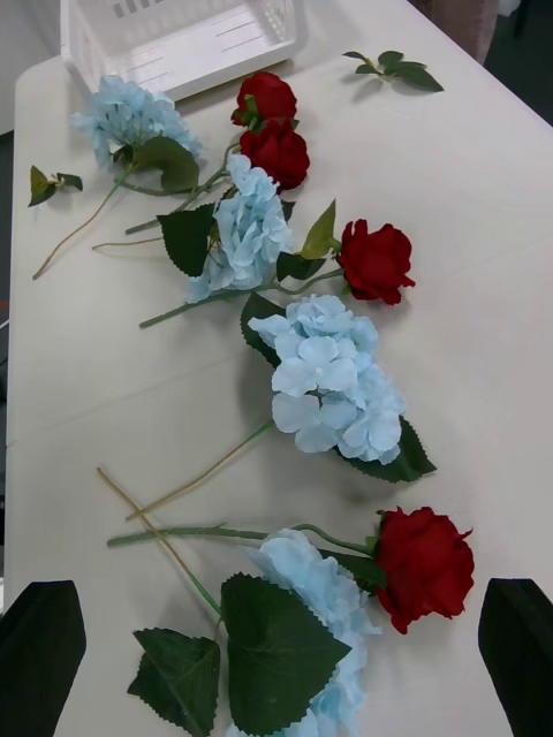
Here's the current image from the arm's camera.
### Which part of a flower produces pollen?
The anther

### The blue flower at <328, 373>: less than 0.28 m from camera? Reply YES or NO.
NO

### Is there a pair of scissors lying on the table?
No, there are no scissors on the table.

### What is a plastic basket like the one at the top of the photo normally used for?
It is normally used for holding, sorting or carrying small items.

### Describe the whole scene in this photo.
Artificial-looking red roses and light blue hydrangea-like flowers with green leaves are spread across a pale table. A white plastic basket sits at the far end, and two dark gripper fingers show at the lower left and right edges.

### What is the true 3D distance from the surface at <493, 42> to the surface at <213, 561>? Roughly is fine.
2.40 m

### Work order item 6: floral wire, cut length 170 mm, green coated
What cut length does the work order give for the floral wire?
170 mm

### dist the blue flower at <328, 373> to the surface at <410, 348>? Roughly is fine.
0.14 m

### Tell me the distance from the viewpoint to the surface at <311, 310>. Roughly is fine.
0.39 m

